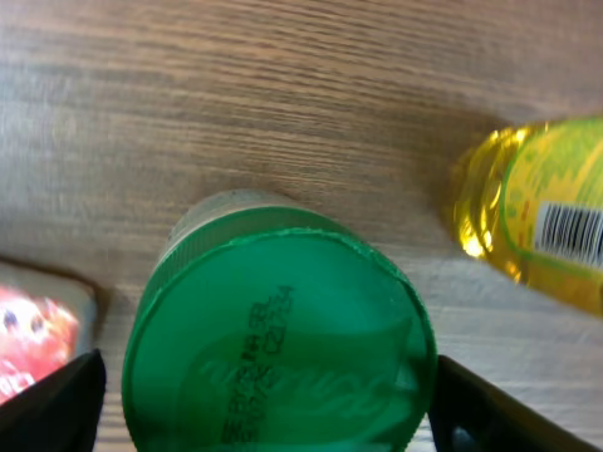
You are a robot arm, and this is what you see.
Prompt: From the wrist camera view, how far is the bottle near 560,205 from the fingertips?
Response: About 10.2 cm from the bottle near 560,205.

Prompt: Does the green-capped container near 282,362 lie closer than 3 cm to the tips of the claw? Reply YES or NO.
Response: YES

